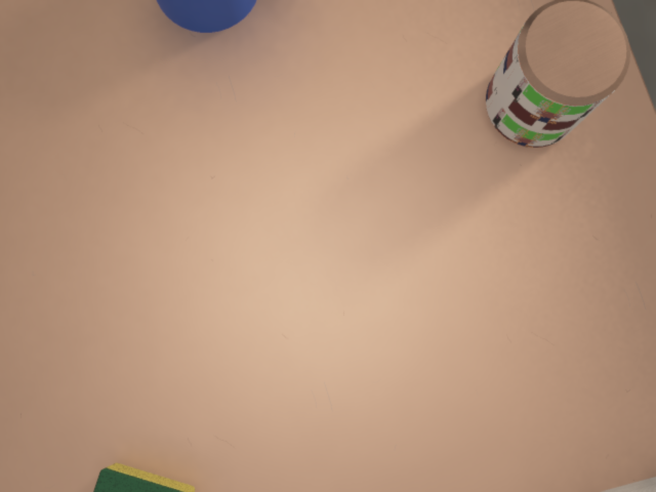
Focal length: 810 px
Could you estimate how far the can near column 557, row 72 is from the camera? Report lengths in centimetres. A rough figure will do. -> 52
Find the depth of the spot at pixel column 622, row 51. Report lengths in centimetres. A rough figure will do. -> 53
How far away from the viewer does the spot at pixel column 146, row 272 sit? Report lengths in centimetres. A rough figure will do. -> 61
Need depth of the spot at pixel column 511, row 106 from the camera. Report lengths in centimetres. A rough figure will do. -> 57
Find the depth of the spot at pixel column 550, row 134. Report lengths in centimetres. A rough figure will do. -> 59
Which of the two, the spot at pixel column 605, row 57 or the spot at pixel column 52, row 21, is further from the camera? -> spot at pixel column 52, row 21
